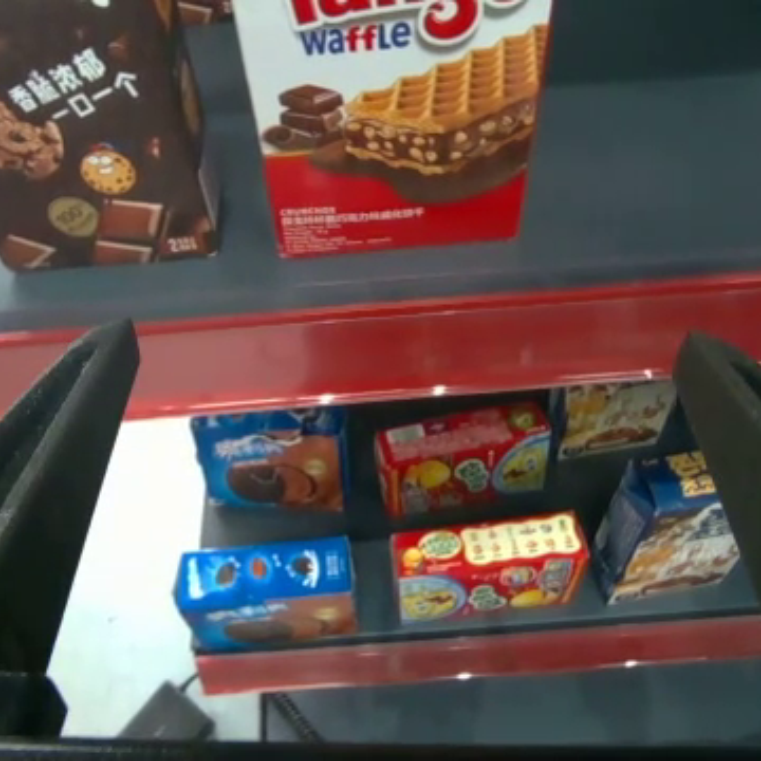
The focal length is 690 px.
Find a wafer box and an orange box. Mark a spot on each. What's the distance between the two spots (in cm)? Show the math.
Wafer box: at (396, 83), depth ≈ 22.2 cm
Orange box: at (504, 563), depth ≈ 51.8 cm
Difference in the image plane ≈ 25.0 cm
Depth difference = 51.8 - 22.2 = 29.6 cm
Straight-line distance = √(difference in the image plane² + depth difference²) = √(25.0² + 29.6²) = 38.7 cm
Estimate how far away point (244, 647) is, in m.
0.548
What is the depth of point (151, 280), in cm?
27.0
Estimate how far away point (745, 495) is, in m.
0.105
